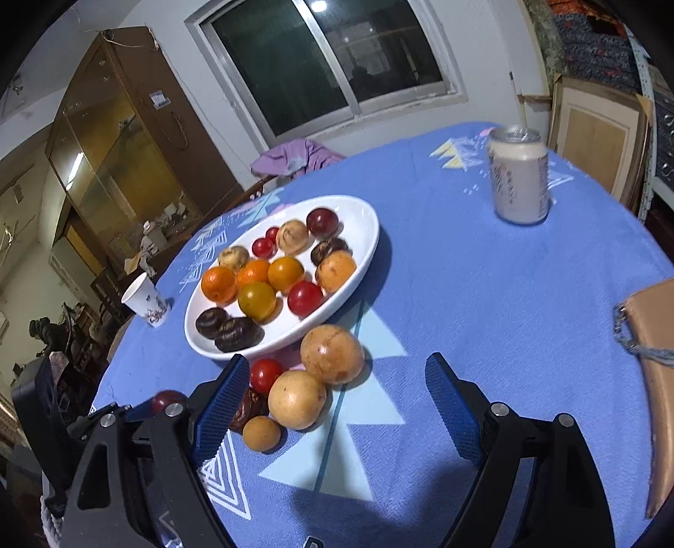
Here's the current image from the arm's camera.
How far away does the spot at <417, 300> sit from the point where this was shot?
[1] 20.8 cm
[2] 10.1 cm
[1] 20.8 cm
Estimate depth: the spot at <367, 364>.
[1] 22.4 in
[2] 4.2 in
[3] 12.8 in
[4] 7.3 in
[4] 7.3 in
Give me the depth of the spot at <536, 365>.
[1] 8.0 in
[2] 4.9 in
[2] 4.9 in
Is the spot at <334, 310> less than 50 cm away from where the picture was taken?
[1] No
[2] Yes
[2] Yes
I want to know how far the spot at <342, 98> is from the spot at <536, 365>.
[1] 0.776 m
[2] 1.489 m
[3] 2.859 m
[2] 1.489 m
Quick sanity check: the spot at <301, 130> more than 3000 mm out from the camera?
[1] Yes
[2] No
[2] No
